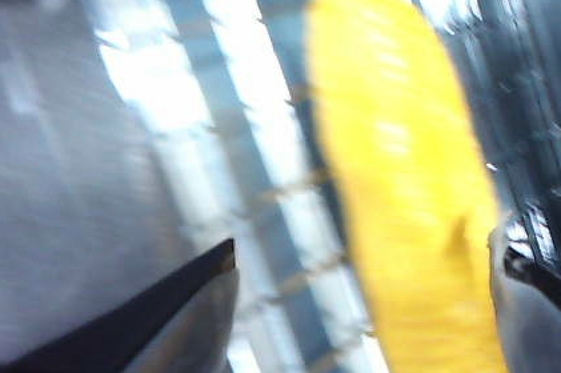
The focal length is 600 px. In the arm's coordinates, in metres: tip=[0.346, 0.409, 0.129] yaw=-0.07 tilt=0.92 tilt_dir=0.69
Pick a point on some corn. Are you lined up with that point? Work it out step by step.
Corn: at (399, 223)
Where the gripper would land, going straight down: (145, 257)
Gap right in the image: about 0.029 m
Gap up in the image: about 0.010 m
Image right, in the arm's axes = (cos(yaw), sin(yaw)) = (cos(-0.07), sin(-0.07)) = (0.998, -0.070)
Image up, in the arm's axes = (-sin(yaw), cos(yaw)) = (0.070, 0.998)
Move = gap right * image right + gap up * image up = 0.029 * (0.998, -0.070) + 0.010 * (0.070, 0.998) = (0.030, 0.008) m
Target = tip + move = (0.346, 0.409) + (0.030, 0.008) = (0.376, 0.417) m
Distance to move = sqrt(0.030^2 + 0.008^2) = 0.031 m
Lined up (within 0.02 m)? 0.031 >= 0.02, so no
